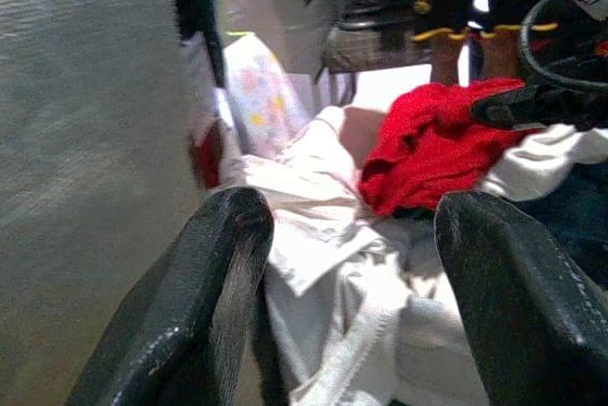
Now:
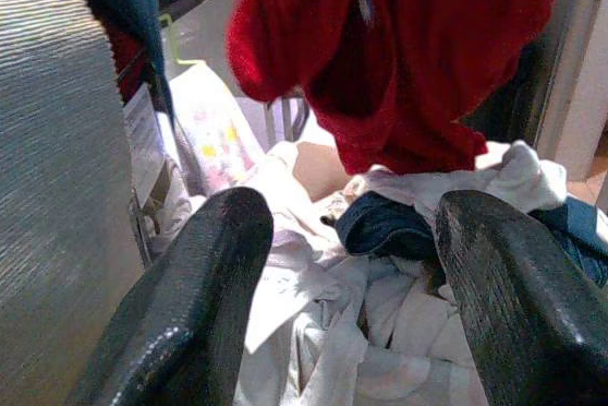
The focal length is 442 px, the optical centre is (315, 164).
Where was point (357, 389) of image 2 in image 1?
[399, 336]
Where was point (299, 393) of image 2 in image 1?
[342, 336]
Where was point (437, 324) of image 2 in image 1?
hidden
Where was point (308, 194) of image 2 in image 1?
[353, 159]
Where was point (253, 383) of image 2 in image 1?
[299, 326]
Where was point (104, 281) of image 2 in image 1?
[165, 202]
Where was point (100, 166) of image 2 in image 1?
[162, 97]
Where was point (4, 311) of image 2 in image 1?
[86, 207]
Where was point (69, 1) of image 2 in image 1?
out of view
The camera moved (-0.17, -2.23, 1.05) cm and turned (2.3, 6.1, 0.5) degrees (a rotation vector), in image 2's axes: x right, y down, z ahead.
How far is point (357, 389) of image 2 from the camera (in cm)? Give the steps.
Match in image 1: (399, 336)
Lens distortion: small
Corrected for the turn = (399, 336) rotated by (-2.3, -6.1, -0.5) degrees = (354, 354)
Shift in y = 354 - 389 = -35 px
Pixels from centre = 354 - 164 = 190 px
Depth = (focal length * move down - pixels from centre * move ahead) / shift = (442 * (-2.23) - 190 * 1.05) / (-35) = (-985.66 - 199.5) / (-35) = -1185.16 / (-35) = 33.9 cm
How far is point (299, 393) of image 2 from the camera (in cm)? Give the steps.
Match in image 1: (342, 336)
Lens distortion: small
Corrected for the turn = (342, 336) rotated by (-2.3, -6.1, -0.5) degrees = (297, 357)
Shift in y = 357 - 393 = -36 px
Pixels from centre = 357 - 164 = 193 px
Depth = (focal length * move down - pixels from centre * move ahead) / shift = (442 * (-2.23) - 193 * 1.05) / (-36) = (-985.66 - 202.65) / (-36) = -1188.31 / (-36) = 33.0 cm
